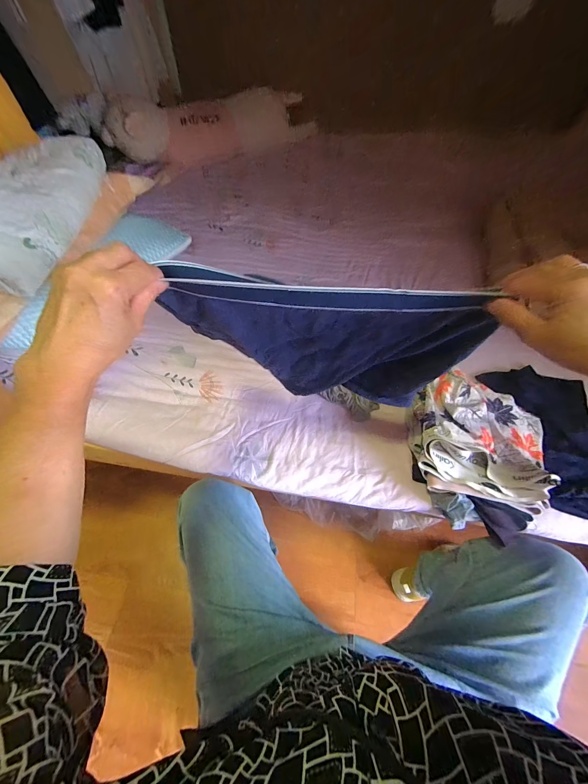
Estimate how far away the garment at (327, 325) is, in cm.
38.0
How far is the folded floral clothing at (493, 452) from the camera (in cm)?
52.4
